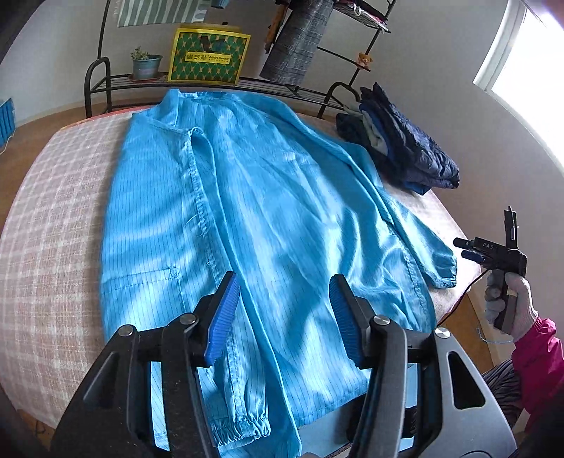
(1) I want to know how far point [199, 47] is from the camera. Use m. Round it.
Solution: around 0.66 meters
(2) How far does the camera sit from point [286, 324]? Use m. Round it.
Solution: around 0.21 meters
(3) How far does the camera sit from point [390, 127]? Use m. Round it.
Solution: around 0.45 meters
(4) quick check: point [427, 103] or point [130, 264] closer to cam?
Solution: point [130, 264]
